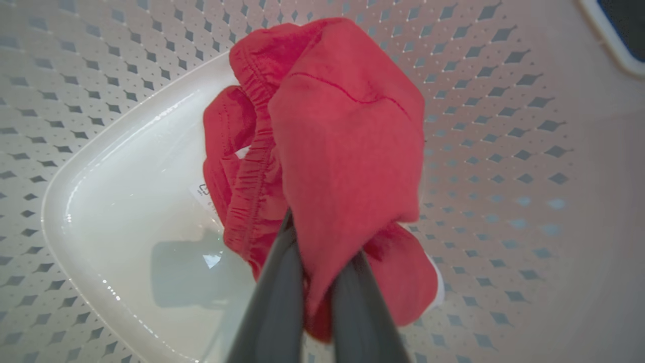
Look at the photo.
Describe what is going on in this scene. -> A camera looks down into a pale plastic basket with perforated sides and a smooth bottom. A bunched-up piece of red fabric is at the gripper's dark, blurry fingers, with a white tag visible near its edge.
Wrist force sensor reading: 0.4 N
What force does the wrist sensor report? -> 0.4 N
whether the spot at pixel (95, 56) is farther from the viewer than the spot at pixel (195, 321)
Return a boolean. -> false
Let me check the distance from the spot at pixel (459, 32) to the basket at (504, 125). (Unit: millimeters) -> 50mm
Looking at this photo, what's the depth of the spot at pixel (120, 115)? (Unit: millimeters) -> 147mm
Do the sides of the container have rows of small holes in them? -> Yes, its sides are covered with small diamond-shaped holes.
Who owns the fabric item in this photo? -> The photo can't tell us that.
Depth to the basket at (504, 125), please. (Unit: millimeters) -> 120mm
